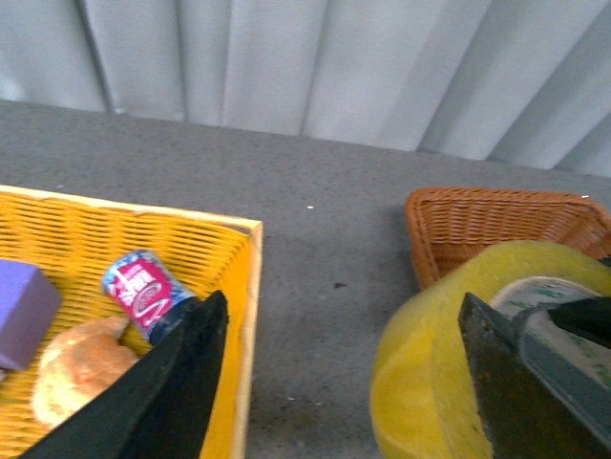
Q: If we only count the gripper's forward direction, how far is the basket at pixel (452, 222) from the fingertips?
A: Looking down the gripper's axis, the fingertips are behind the basket at pixel (452, 222) by 29.3 cm.
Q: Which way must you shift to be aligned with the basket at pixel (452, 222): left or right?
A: To grasp the basket at pixel (452, 222), the jaws have to slide right.
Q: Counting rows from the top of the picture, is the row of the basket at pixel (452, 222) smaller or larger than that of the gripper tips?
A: The row number is smaller for the basket at pixel (452, 222).
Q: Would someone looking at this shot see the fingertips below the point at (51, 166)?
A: Yes.
